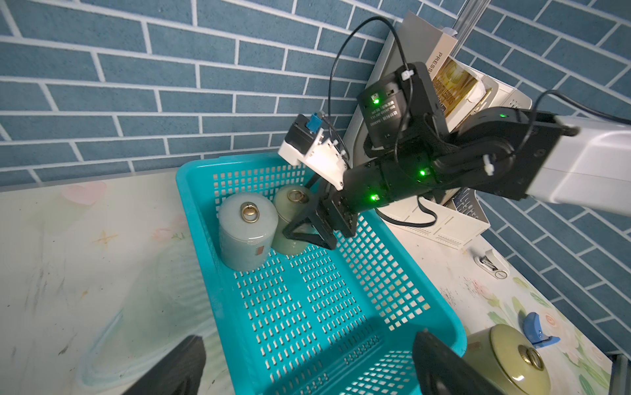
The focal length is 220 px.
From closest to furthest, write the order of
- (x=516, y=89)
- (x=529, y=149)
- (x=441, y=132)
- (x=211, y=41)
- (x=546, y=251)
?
(x=529, y=149), (x=441, y=132), (x=211, y=41), (x=516, y=89), (x=546, y=251)

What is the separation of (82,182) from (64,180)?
1.03 inches

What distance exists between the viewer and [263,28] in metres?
0.359

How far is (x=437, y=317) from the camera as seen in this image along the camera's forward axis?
280mm

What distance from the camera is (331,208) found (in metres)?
0.276

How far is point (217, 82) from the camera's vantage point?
38.3 cm

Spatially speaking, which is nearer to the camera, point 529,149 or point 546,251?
point 529,149

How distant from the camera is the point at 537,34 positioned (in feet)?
1.583

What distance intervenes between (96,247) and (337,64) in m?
0.519

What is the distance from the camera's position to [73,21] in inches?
10.30

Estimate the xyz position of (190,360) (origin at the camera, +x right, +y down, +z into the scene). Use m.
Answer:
(-0.043, 0.050, 0.080)

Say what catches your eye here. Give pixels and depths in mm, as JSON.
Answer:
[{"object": "green tea canister", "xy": [290, 208], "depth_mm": 329}]

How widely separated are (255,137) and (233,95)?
10.6 cm

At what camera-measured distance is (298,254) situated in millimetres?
393

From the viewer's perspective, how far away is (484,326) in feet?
1.389

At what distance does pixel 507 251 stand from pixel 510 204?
0.413 feet

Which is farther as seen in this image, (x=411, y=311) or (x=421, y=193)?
(x=411, y=311)

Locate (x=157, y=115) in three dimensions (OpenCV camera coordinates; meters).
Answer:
(-0.257, -0.154, 0.374)
